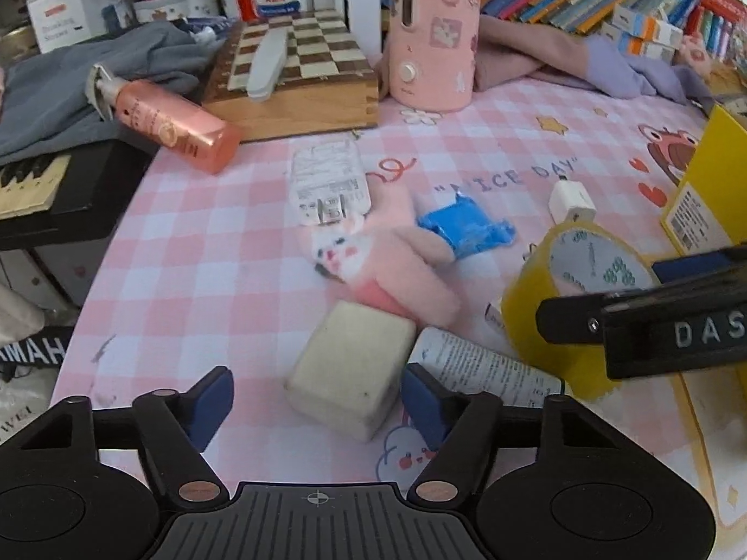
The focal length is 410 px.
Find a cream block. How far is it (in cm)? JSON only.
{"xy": [351, 368], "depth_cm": 15.8}
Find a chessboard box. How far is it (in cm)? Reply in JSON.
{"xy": [297, 80], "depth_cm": 29.5}
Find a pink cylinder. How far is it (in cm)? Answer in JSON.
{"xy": [432, 20], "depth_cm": 27.4}
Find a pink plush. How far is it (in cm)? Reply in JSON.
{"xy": [394, 270], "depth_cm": 17.8}
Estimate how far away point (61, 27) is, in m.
0.463
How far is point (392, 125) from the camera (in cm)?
32.7
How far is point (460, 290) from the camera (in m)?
0.213
